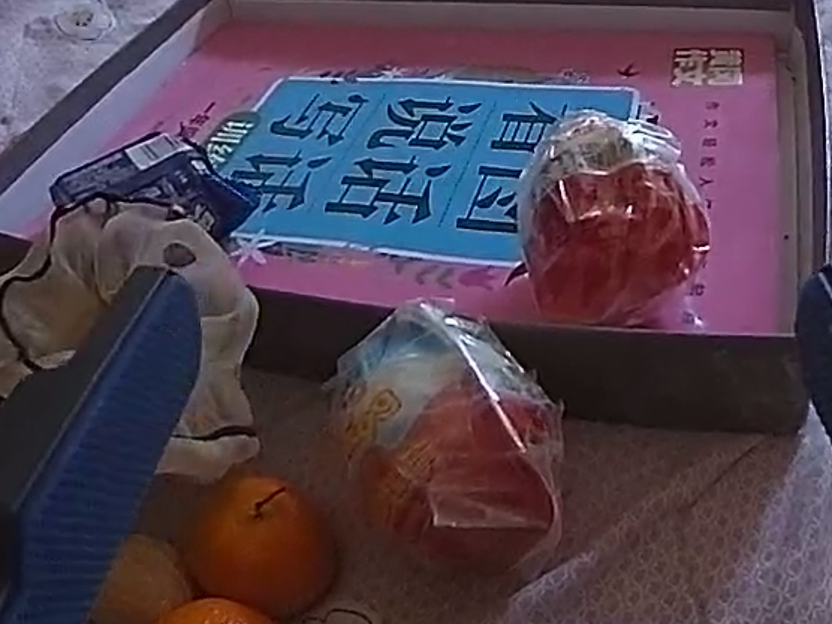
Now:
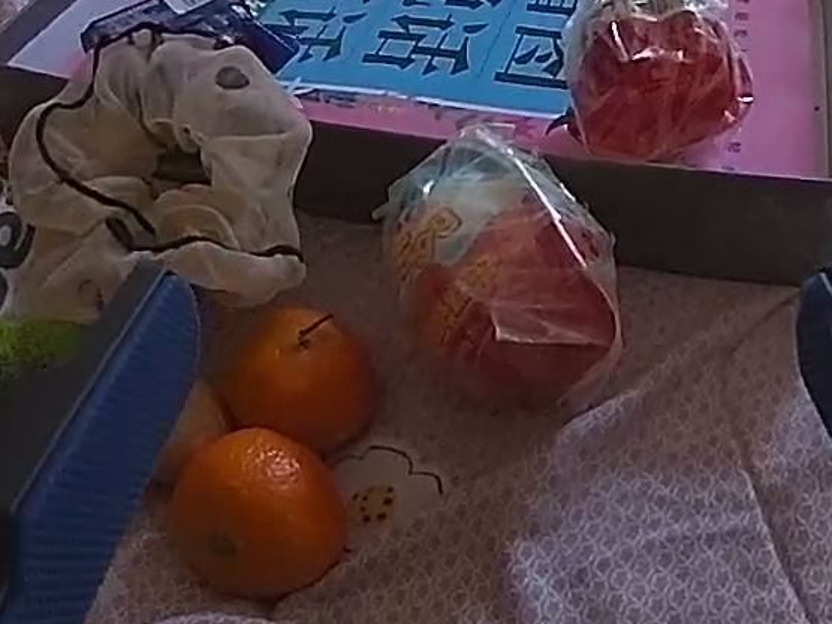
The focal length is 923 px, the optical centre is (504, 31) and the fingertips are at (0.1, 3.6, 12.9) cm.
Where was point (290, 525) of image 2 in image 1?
out of view
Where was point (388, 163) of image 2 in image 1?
[339, 332]
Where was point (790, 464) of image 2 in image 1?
[747, 623]
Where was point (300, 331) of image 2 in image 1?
[256, 502]
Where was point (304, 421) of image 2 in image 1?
[262, 589]
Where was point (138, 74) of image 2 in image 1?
[93, 244]
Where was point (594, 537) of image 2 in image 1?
out of view
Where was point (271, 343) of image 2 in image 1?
[229, 515]
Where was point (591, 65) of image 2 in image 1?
[541, 222]
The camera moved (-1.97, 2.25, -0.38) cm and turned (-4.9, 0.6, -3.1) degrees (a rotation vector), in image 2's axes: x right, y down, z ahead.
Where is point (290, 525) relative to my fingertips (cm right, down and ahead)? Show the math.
Same point in image 1: out of view, so can't triangulate
Depth ~ 17.2 cm
Right of the camera ~ -4.5 cm
Down from the camera ~ 10.5 cm
From the fingertips = (right, down, depth) - fingertips = (-4.5, 10.5, 17.2) - (0.1, 3.6, 12.9) = (-4.6, 6.9, 4.3) cm
Between the fingers? no
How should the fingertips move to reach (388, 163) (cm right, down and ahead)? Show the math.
Same point in image 1: (339, 332)
Lens distortion: too large to triangulate
Depth ~ 25.6 cm
Right of the camera = (x - centre x) * depth / focal length = (388 - 504) * 25.6 / 923 = -3.2 cm
Down from the camera = (y - centre y) * depth / focal length = (163 - 31) * 25.6 / 923 = 3.7 cm
From the fingertips = (right, down, depth) - fingertips = (-3.2, 3.7, 25.6) - (0.1, 3.6, 12.9) = (-3.3, 0.1, 12.7) cm
Between the fingers? no
